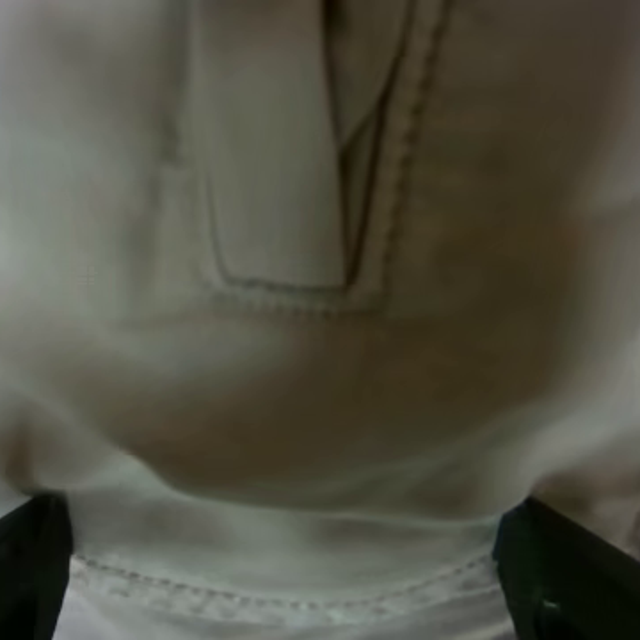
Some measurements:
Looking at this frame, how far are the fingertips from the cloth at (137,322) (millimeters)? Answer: 43 millimeters.
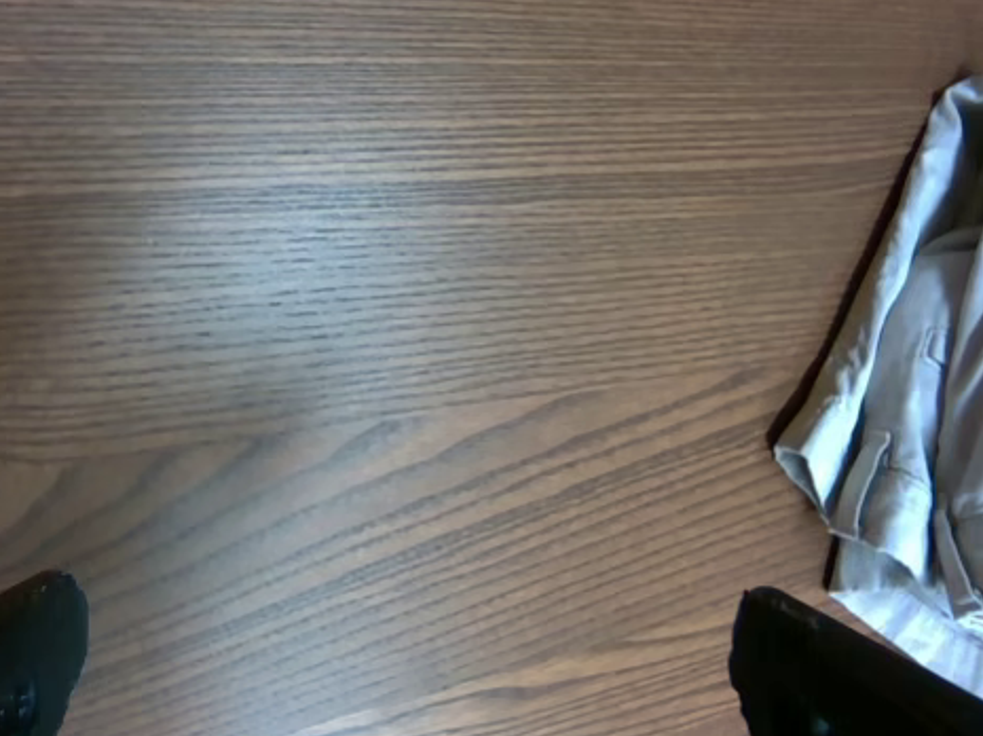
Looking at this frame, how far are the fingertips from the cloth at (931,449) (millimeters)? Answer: 358 millimeters.
